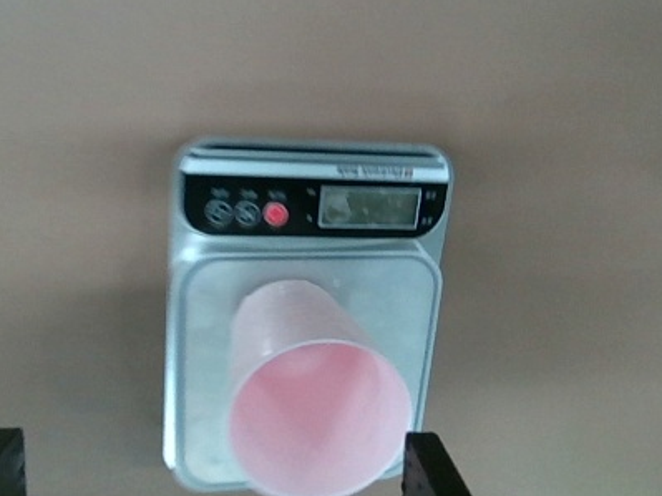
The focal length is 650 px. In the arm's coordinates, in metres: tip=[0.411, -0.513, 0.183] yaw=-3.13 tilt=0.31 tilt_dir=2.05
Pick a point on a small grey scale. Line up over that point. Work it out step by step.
Small grey scale: pixel (375, 299)
Going straight down, the gripper lands at: (185, 207)
Gap right in the image ≈ 0.096 m
Gap up in the image ≈ -0.056 m
Image right, in the arm's axes = (cos(yaw), sin(yaw)) = (cos(-3.13), sin(-3.13)) = (-1.000, -0.012)
Image up, in the arm's axes = (-sin(yaw), cos(yaw)) = (0.012, -1.000)
Move = gap right * image right + gap up * image up = 0.096 * (-1.000, -0.012) + (-0.056) * (0.012, -1.000) = (-0.097, 0.055) m
Goal = tip + move = (0.411, -0.513) + (-0.097, 0.055) = (0.314, -0.458) m
Length of the move = sqrt((-0.097)^2 + 0.055^2) = 0.112 m
Lined up already (within 0.02 m)? 0.112 >= 0.02, so no
